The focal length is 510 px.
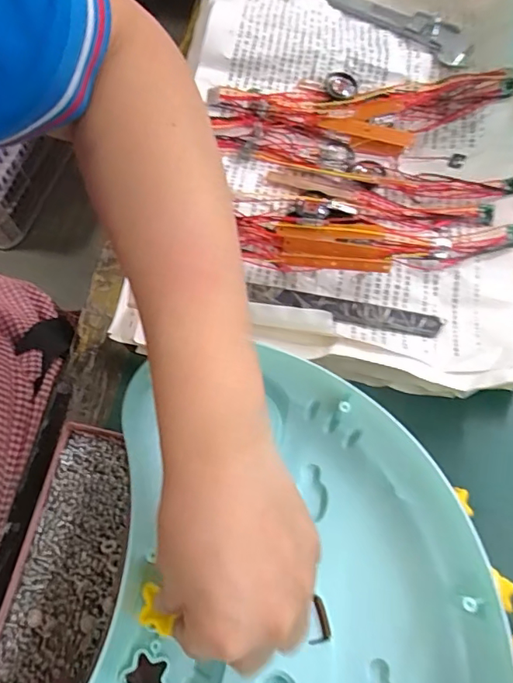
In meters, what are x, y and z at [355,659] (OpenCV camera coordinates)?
(0.051, 0.166, 0.276)

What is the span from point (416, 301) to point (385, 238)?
53mm

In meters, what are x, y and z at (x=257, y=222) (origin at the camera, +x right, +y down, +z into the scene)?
(0.000, -0.092, 0.392)

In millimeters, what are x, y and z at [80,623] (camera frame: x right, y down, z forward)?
(-108, 171, 310)

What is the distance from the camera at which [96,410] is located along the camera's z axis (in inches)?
14.33

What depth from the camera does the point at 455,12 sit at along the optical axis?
0.456 metres

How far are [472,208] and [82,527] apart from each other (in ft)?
1.185

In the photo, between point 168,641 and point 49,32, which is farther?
point 168,641

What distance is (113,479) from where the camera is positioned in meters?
0.337

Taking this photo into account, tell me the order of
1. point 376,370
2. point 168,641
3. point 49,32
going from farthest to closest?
1. point 376,370
2. point 168,641
3. point 49,32

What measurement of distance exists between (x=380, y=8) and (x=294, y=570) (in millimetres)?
494

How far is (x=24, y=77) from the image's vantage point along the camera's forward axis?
0.195m

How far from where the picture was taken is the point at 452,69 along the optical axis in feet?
1.463

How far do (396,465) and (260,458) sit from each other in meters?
0.105

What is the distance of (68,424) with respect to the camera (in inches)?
13.61

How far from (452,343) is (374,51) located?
0.901ft

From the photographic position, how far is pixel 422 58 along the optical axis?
0.454 metres

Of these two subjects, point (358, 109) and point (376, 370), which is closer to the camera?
point (376, 370)

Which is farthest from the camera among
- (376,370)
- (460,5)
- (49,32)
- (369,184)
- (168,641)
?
(460,5)

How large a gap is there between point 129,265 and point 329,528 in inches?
7.44

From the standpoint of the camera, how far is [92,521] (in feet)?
1.070

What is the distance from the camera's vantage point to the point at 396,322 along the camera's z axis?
367 mm

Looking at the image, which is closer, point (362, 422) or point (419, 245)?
point (362, 422)
